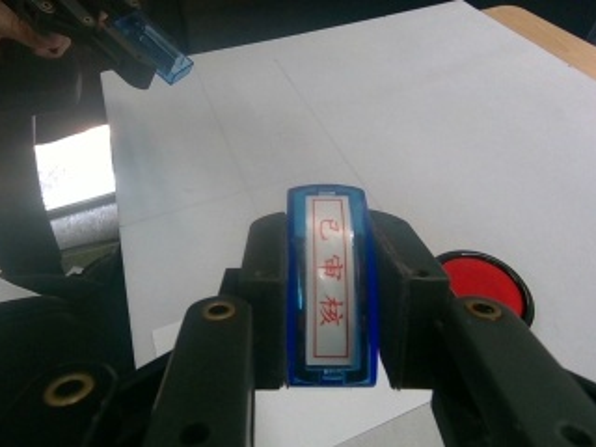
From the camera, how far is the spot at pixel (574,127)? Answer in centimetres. 38.3 cm.
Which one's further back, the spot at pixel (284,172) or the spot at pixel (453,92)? The spot at pixel (453,92).
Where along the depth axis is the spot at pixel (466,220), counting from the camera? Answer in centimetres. 31.4 cm.
